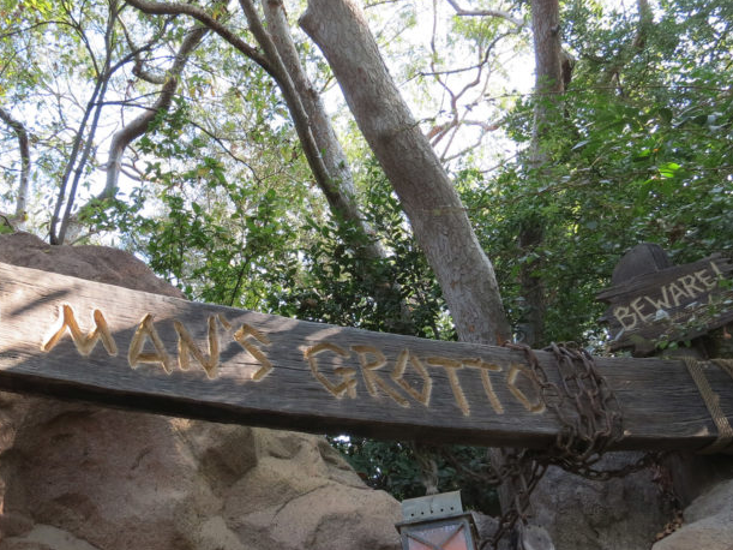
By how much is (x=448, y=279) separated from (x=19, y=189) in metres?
5.20

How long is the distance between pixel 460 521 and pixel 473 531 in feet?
0.22

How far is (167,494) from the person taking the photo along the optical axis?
12.3 feet

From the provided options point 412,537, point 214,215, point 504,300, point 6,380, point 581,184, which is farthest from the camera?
point 214,215

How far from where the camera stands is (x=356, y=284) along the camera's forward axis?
6.74 meters

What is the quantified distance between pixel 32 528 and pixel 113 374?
1416 millimetres

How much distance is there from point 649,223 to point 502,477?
2.38 meters

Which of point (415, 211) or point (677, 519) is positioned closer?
point (677, 519)

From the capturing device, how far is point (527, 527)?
355cm

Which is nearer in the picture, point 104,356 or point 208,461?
point 104,356

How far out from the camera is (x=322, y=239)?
308 inches

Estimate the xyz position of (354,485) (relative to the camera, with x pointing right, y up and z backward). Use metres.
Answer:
(-0.07, -1.21, -4.69)

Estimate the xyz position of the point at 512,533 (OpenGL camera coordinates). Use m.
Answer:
(0.81, -1.44, -4.63)

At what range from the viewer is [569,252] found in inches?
224

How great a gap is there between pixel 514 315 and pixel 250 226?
7.29 feet

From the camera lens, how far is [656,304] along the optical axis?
4357mm

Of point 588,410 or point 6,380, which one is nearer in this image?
point 6,380

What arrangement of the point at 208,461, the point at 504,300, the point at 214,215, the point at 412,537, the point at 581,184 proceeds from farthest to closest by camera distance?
the point at 214,215
the point at 504,300
the point at 581,184
the point at 208,461
the point at 412,537

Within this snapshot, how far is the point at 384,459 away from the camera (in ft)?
20.0

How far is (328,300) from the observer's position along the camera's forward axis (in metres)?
6.83

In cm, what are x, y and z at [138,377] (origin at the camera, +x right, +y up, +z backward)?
(-78, -35, -272)

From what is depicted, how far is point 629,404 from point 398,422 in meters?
1.20

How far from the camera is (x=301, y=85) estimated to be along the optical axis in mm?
7860
